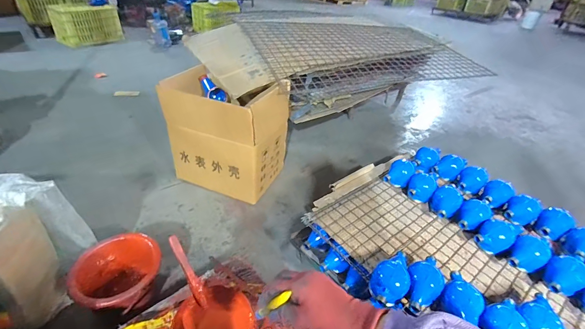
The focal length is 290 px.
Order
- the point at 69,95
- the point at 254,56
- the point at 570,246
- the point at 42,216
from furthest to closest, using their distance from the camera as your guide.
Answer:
1. the point at 69,95
2. the point at 254,56
3. the point at 570,246
4. the point at 42,216

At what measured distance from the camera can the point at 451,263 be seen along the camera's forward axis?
821mm

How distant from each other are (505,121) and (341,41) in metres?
1.355

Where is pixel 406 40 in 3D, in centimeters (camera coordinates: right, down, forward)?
(64.2, -70.0, 165.1)

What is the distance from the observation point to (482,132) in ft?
6.118

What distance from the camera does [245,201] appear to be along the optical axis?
1.239 meters

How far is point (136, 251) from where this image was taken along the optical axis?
35.41 inches

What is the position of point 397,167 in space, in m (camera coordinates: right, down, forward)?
(0.369, 0.011, 1.026)

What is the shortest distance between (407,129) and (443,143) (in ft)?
0.801

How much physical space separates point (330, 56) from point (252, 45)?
0.380 meters

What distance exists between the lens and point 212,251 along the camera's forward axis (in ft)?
3.405

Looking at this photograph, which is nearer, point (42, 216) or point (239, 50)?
point (42, 216)

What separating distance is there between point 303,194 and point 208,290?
76.5 cm

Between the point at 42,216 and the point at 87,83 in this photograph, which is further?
the point at 87,83

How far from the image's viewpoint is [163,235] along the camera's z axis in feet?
3.630

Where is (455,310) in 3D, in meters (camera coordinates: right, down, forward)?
(0.364, 0.326, 0.654)

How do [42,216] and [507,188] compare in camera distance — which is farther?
[507,188]

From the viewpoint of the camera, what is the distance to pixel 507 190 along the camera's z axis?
97.6 centimetres

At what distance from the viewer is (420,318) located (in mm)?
346

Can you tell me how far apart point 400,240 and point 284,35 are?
113.5 cm

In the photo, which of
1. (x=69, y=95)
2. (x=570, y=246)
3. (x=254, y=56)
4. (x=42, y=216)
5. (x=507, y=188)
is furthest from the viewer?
(x=69, y=95)

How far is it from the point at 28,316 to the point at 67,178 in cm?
77.9

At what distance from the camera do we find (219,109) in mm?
1037
